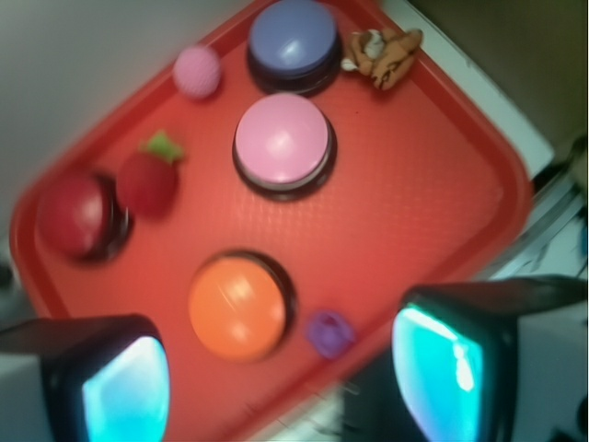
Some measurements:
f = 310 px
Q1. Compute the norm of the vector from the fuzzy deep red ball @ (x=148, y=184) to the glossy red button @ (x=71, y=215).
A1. 7.6 centimeters

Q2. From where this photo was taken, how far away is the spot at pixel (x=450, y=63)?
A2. 25.8 centimeters

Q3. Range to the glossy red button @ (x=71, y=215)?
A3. 24.8 centimeters

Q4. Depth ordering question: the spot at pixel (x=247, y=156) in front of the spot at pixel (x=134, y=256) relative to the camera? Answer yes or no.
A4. yes

